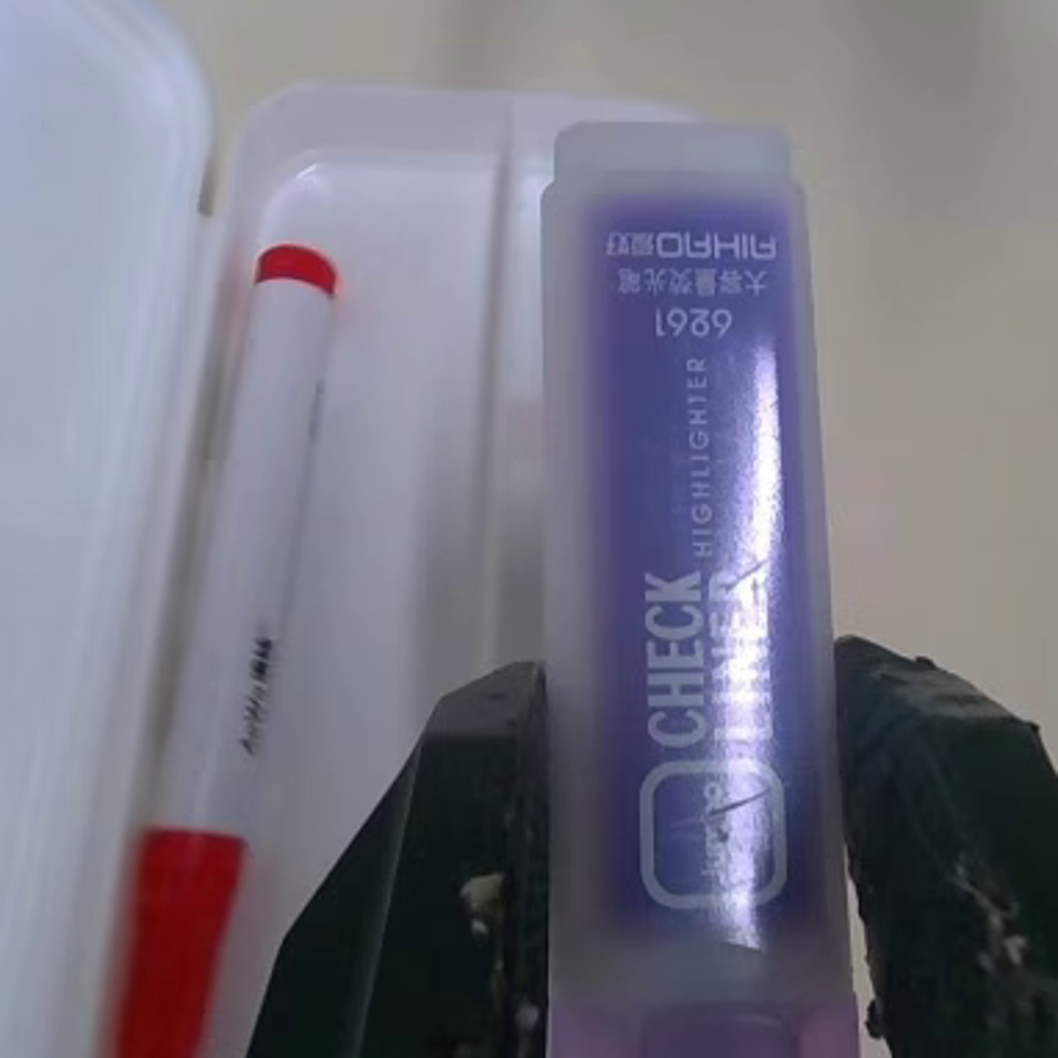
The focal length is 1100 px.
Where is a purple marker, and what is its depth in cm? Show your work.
Location: (704, 1006)
Endpoints: (553, 695), (830, 688)
Size in pixels = √((830 − 553)² + (695 − 688)²) = 277 px
True size ≈ 2.3 cm
Depth = focal length × true size ÷ size in pixels = 1100 × 2.3 ÷ 277 = 9.1 cm
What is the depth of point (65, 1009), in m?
0.149
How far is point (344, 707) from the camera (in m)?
0.169
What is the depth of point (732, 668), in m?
0.090
